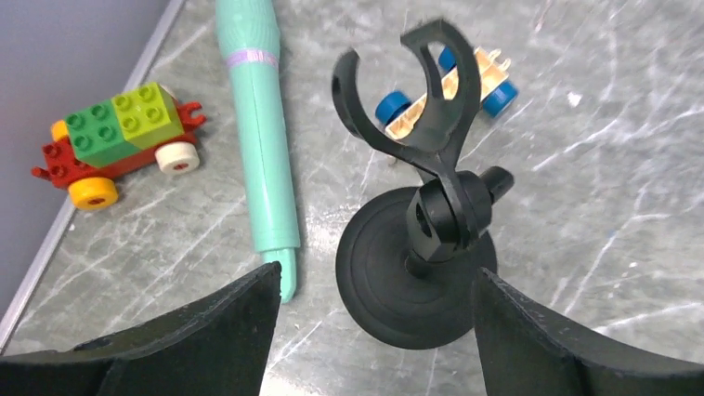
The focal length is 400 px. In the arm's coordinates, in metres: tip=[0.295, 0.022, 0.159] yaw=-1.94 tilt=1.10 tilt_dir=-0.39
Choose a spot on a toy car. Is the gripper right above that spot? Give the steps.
Toy car: pixel (126, 134)
Going straight down, the gripper lands at: (375, 290)
Error right in the image ≈ -0.164 m
Error up in the image ≈ 0.096 m
Image right, in the arm's axes = (cos(yaw), sin(yaw)) = (cos(-1.94), sin(-1.94)) = (-0.361, -0.933)
Image up, in the arm's axes = (-sin(yaw), cos(yaw)) = (0.933, -0.361)
Move = error right × image right + error up × image up = -0.164 × (-0.361, -0.933) + 0.096 × (0.933, -0.361) = (0.149, 0.118) m
Target = tip + move = (0.295, 0.022) + (0.149, 0.118) = (0.444, 0.140) m
Length of the move = √(0.149² + 0.118²) = 0.190 m
Lined up (within 0.02 m)? 0.190 ≥ 0.02, so no
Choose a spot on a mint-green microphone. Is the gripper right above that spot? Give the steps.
Mint-green microphone: pixel (247, 30)
Going straight down, the gripper lands at: (375, 290)
Error right in the image ≈ -0.093 m
Error up in the image ≈ 0.176 m
Image right, in the arm's axes = (cos(yaw), sin(yaw)) = (cos(-1.94), sin(-1.94)) = (-0.361, -0.933)
Image up, in the arm's axes = (-sin(yaw), cos(yaw)) = (0.933, -0.361)
Move = error right × image right + error up × image up = -0.093 × (-0.361, -0.933) + 0.176 × (0.933, -0.361) = (0.198, 0.023) m
Target = tip + move = (0.295, 0.022) + (0.198, 0.023) = (0.493, 0.045) m
Length of the move = √(0.198² + 0.023²) = 0.199 m
Lined up (within 0.02 m)? 0.199 ≥ 0.02, so no
